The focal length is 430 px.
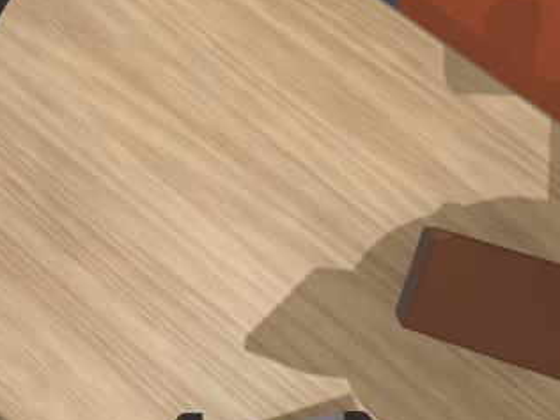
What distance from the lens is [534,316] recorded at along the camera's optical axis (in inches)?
4.47

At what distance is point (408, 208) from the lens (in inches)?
5.67

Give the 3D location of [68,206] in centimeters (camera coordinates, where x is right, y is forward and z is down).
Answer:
(-8.3, 16.6, -0.1)

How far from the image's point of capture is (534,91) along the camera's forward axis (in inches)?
26.40

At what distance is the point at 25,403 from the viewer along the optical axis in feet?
0.54

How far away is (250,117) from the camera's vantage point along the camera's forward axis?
0.508ft

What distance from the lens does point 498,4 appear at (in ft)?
1.84

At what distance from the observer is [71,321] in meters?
0.16

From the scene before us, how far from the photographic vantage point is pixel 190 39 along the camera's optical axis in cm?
16.0

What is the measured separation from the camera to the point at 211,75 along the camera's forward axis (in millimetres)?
158
